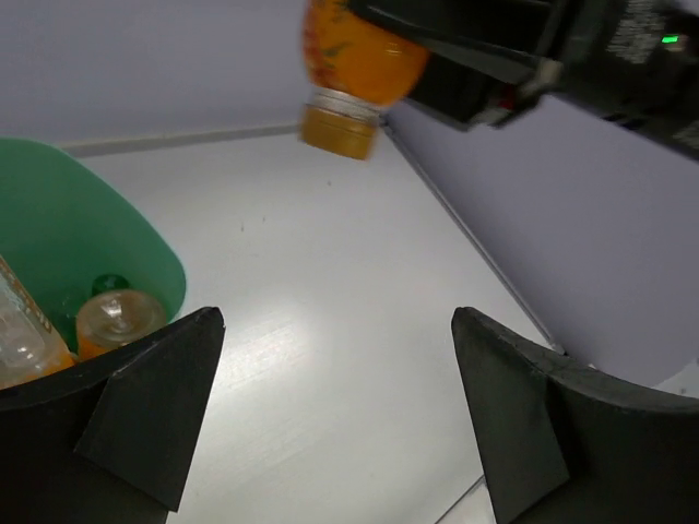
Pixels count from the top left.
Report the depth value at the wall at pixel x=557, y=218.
roughly 818 mm

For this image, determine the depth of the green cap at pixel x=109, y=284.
roughly 390 mm

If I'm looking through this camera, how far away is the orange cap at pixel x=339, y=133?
roughly 210 mm

